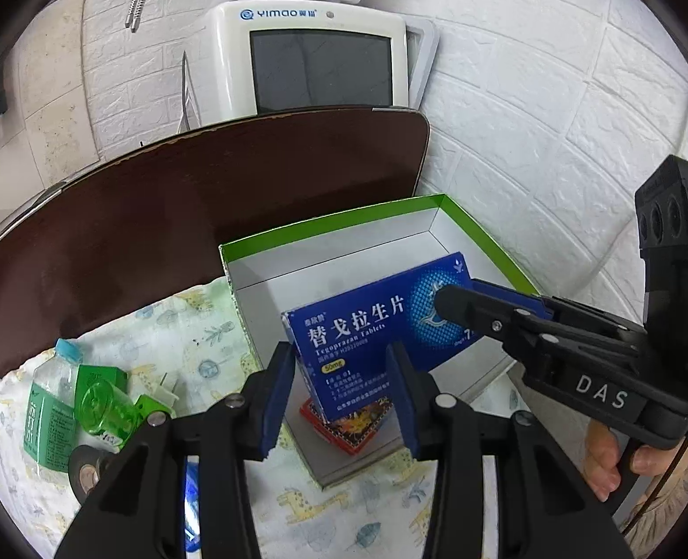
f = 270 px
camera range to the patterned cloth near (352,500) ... 16.3 cm
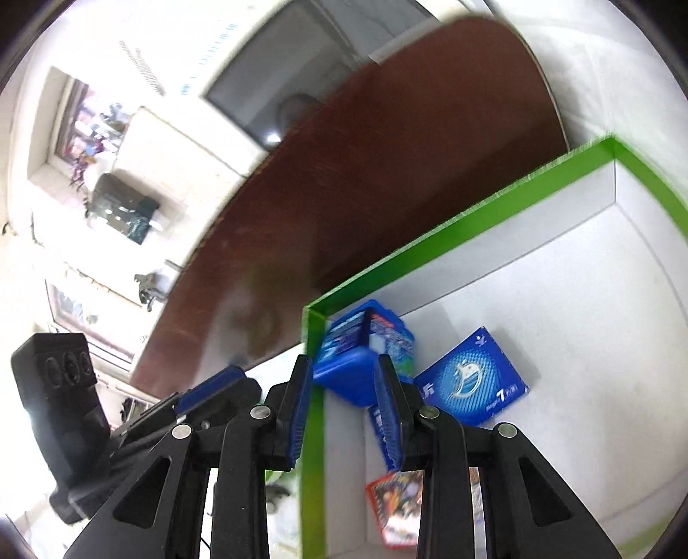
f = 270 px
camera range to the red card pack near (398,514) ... 12.8 cm
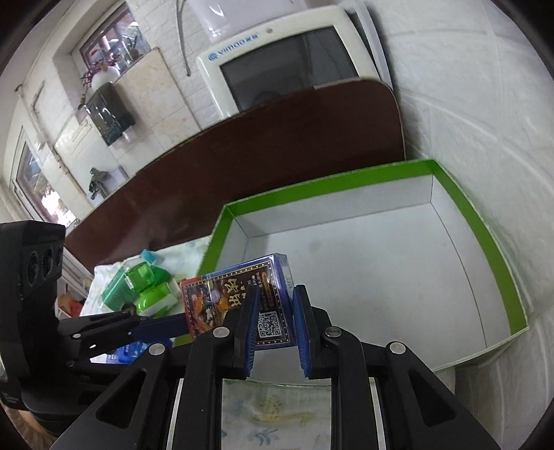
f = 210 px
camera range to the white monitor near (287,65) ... 20.1 cm
